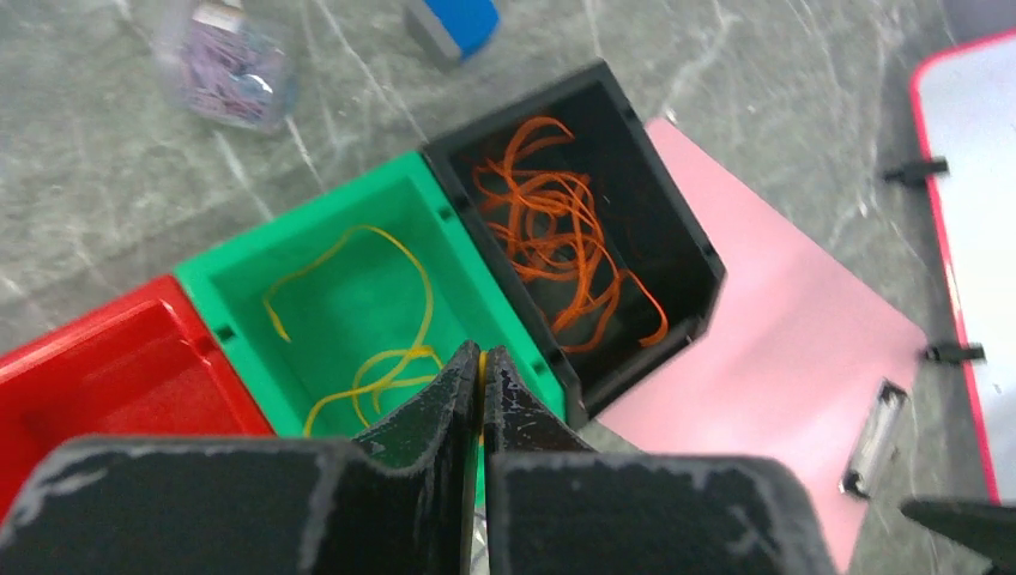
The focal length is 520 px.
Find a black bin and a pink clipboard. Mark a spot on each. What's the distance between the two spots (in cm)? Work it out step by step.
Black bin: at (658, 242), depth ≈ 31.7 cm
Pink clipboard: at (763, 394), depth ≈ 38.6 cm
Difference across the image ≈ 14.7 cm
Depth difference = 38.6 − 31.7 = 6.9 cm
Total distance = √(difference across the image² + depth difference²) = √(14.7² + 6.9²) = 16.2 cm
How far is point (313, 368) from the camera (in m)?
0.298
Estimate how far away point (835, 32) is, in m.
0.451
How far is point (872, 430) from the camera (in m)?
0.406
